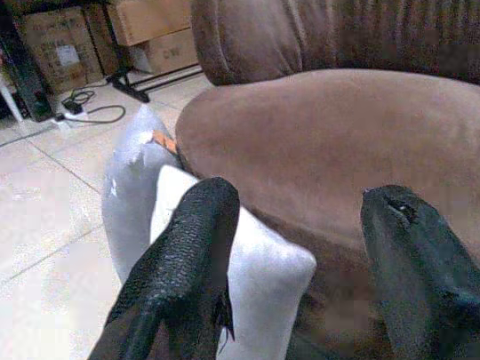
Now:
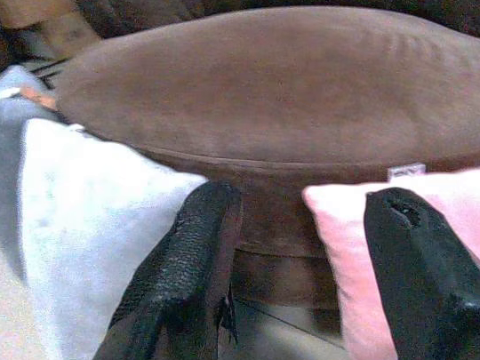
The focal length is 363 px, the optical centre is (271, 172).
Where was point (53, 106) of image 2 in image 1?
[174, 149]
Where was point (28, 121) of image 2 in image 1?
[162, 167]
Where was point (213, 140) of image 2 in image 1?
[316, 215]
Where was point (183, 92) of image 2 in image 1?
[293, 166]
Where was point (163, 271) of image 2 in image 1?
on the gripper
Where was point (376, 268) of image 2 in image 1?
on the gripper
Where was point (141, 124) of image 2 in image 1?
[254, 188]
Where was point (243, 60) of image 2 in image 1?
[346, 141]
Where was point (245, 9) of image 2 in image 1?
[340, 66]
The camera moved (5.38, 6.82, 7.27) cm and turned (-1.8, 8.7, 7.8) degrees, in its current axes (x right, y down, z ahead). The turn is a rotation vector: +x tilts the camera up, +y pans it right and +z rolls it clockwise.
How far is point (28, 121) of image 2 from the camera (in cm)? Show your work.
Match in image 1: (162, 167)
Lens distortion: small
Without the rotation = (162, 167) rotated by (1.8, -8.7, -7.8) degrees = (98, 175)
Shift in x = 98 - 28 = 70 px
Pixels from centre = 98 - 271 = -173 px
Depth = (focal length * move right - pixels from centre * move ahead) / shift = (363 * 5.38 - (-173) * 7.27) / 70 = (1952.94 - (-1257.71)) / 70 = 3210.65 / 70 = 45.9 cm
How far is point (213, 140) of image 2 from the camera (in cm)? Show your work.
Match in image 1: (316, 215)
Lens distortion: small
Without the rotation = (316, 215) rotated by (1.8, -8.7, -7.8) degrees = (265, 200)
Shift in y = 200 - 140 = 60 px
Pixels from centre = 200 - 172 = 28 px
Depth = (focal length * move down - pixels from centre * move ahead) / shift = (363 * 6.82 - 28 * 7.27) / 60 = (2475.66 - 203.56) / 60 = 2272.1 / 60 = 37.9 cm
